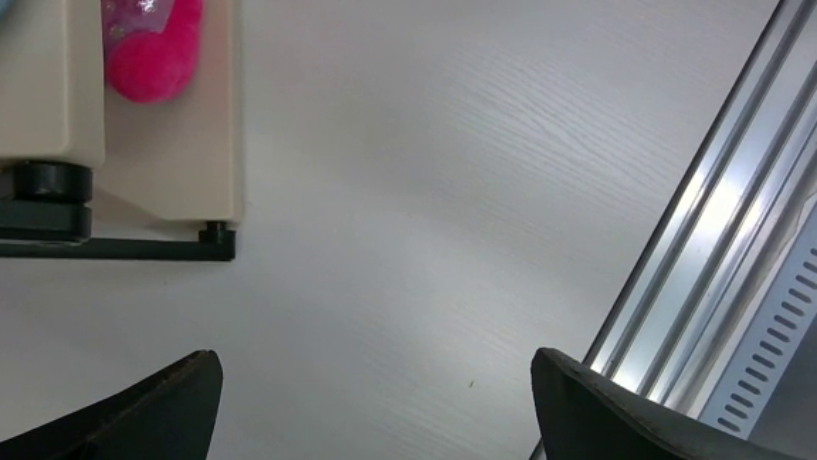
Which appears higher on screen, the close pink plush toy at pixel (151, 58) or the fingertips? the close pink plush toy at pixel (151, 58)
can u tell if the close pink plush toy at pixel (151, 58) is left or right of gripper left
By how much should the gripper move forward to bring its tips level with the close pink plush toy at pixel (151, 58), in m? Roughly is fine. 0.23m
